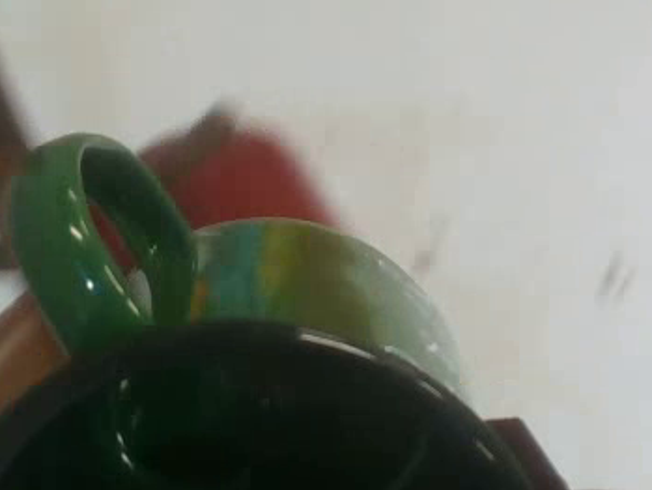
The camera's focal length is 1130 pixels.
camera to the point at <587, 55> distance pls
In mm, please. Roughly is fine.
557 millimeters
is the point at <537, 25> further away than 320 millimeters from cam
Yep
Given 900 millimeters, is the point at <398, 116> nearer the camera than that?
Yep
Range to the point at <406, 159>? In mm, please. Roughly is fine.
529 millimeters
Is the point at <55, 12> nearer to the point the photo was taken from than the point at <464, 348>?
Nope
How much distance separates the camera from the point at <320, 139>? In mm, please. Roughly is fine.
540 millimeters
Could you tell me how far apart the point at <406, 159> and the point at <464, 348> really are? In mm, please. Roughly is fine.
103 millimeters
